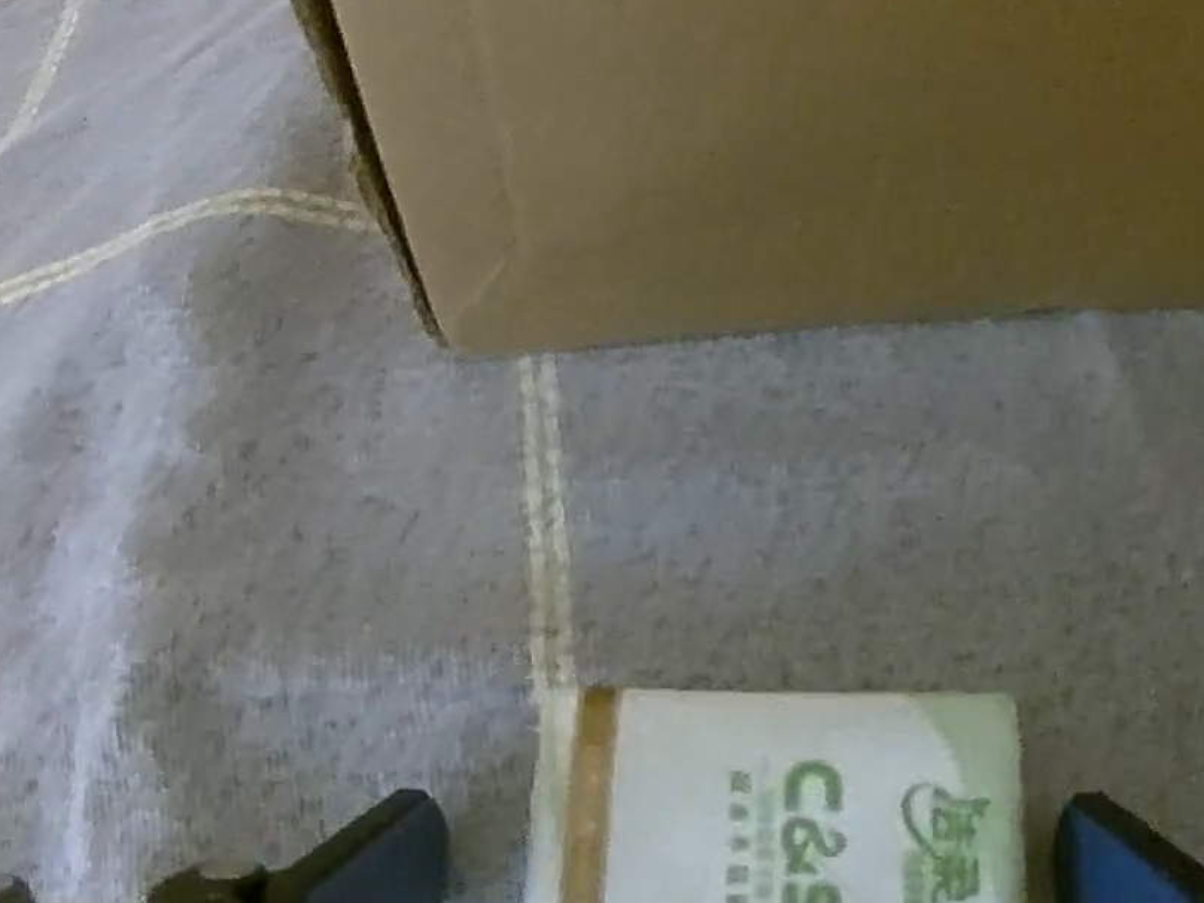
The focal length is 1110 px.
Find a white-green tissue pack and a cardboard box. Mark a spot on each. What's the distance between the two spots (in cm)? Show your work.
White-green tissue pack: at (736, 865), depth ≈ 13.3 cm
Cardboard box: at (769, 58), depth ≈ 13.5 cm
Offset across the image ≈ 10.3 cm
Depth offset = 13.5 - 13.3 = 0.2 cm
Straight-line distance = √(offset across the image² + depth offset²) = √(10.3² + 0.2²) = 10.3 cm
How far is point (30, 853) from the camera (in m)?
0.145
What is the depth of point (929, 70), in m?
0.139
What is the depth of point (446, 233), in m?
0.162
